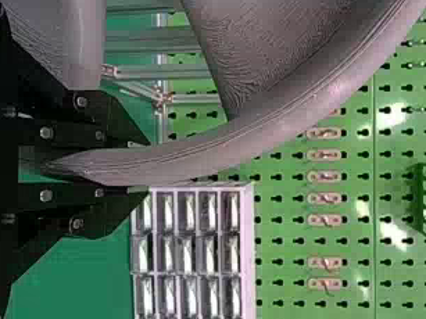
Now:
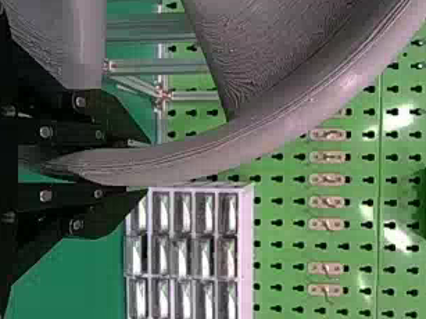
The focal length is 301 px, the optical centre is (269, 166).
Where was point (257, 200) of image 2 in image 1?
[257, 198]
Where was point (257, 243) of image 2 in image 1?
[258, 240]
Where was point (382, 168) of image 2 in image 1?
[376, 164]
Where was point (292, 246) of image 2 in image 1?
[292, 242]
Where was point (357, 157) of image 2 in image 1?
[352, 154]
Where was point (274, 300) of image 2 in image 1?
[275, 294]
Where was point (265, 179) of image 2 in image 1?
[265, 178]
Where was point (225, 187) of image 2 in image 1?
[226, 186]
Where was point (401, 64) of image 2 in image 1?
[392, 64]
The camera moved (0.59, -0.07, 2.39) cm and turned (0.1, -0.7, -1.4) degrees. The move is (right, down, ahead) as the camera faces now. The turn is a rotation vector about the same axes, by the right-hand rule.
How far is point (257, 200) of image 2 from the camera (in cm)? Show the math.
In image 1: (257, 198)
Lens distortion: small
Corrected for the turn = (257, 198) rotated by (-0.1, 0.7, 1.4) degrees = (260, 198)
Shift in x = 260 - 257 = 3 px, too small to triangulate
Depth ≈ 68.9 cm
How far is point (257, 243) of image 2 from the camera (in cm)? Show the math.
In image 1: (258, 240)
Lens distortion: small
Corrected for the turn = (258, 240) rotated by (-0.1, 0.7, 1.4) degrees = (260, 240)
Shift in x = 260 - 257 = 3 px, too small to triangulate
Depth ≈ 69.2 cm
